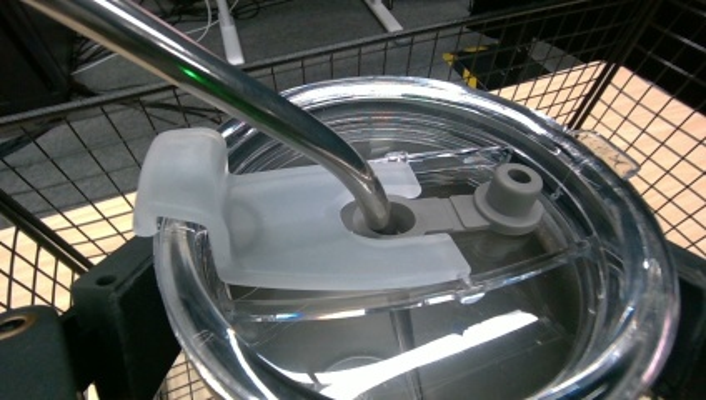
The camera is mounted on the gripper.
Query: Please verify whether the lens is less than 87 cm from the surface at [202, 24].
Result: No.
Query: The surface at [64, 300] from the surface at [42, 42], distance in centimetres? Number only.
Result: 140
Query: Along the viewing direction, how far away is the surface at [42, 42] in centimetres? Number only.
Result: 120
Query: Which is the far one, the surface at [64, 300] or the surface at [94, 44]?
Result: surface at [94, 44]
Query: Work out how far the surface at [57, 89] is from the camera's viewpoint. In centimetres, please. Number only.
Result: 123
